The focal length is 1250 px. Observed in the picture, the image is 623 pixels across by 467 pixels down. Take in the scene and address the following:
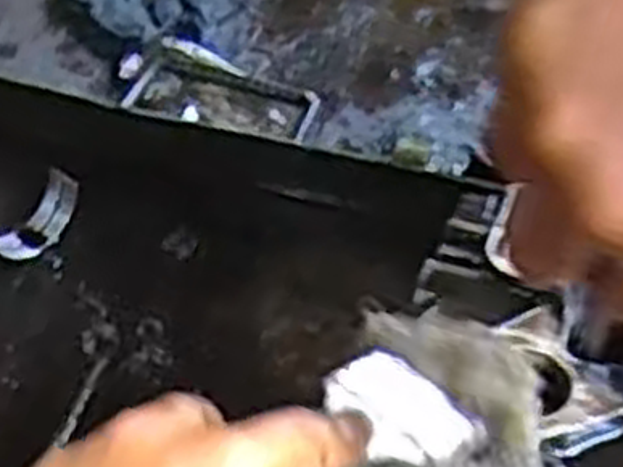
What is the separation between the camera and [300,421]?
35.0 centimetres

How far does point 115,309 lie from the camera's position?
77.6 cm

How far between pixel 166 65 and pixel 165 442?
61.4cm

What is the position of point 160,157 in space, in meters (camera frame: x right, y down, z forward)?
(-0.104, -0.053, 0.858)

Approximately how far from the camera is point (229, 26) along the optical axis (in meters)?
0.984

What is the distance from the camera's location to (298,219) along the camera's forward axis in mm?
807

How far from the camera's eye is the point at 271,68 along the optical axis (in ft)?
3.144

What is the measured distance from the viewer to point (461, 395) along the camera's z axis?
423 millimetres

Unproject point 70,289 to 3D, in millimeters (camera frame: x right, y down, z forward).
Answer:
(-154, 35, 789)

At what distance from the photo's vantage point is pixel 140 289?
787mm

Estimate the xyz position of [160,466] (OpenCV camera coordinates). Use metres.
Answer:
(-0.037, 0.058, 0.306)

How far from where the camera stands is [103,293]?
78.4 centimetres

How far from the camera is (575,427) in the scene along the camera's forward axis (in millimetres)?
449
